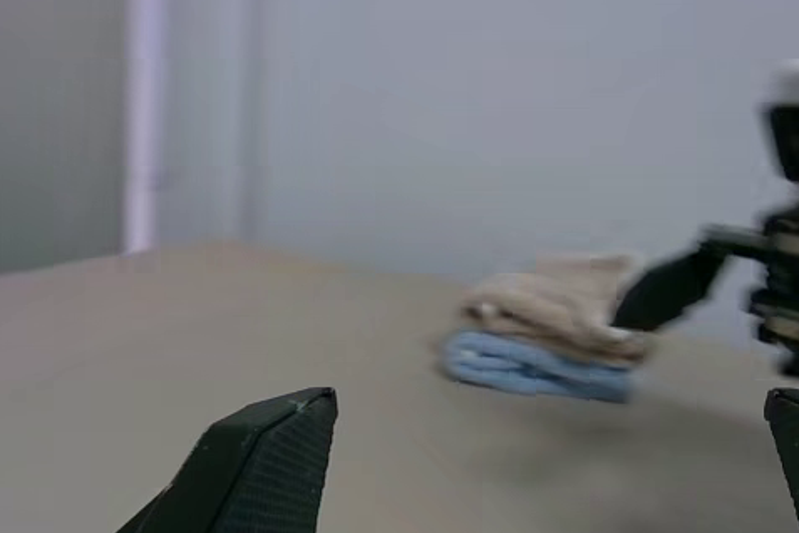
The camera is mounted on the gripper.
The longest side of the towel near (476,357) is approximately 142 mm.
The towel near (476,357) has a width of 36 mm.
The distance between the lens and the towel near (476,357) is 487 mm.
